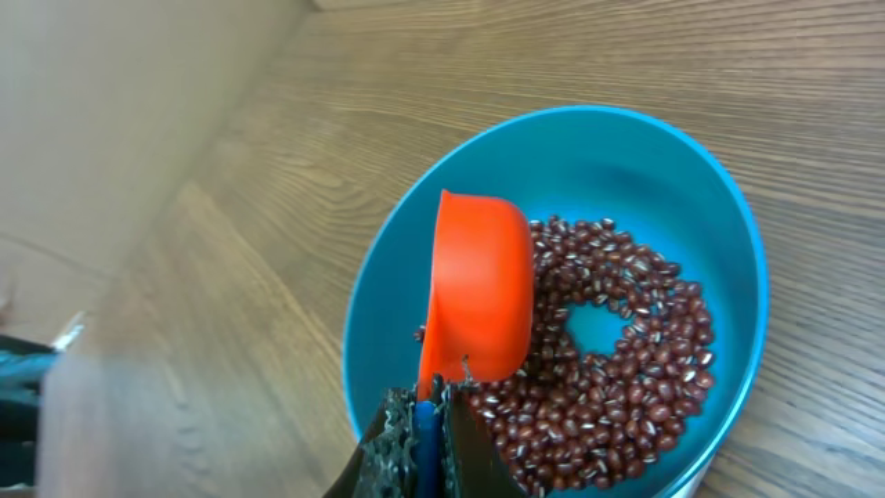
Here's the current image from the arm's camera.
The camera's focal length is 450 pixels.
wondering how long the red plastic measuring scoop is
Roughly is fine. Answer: 5 cm
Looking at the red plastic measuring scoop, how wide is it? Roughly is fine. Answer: 3 cm
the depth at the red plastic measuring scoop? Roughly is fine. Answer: 13 cm
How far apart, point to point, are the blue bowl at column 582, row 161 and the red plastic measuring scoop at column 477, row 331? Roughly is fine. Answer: 12 cm
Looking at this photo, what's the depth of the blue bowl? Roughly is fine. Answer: 21 cm
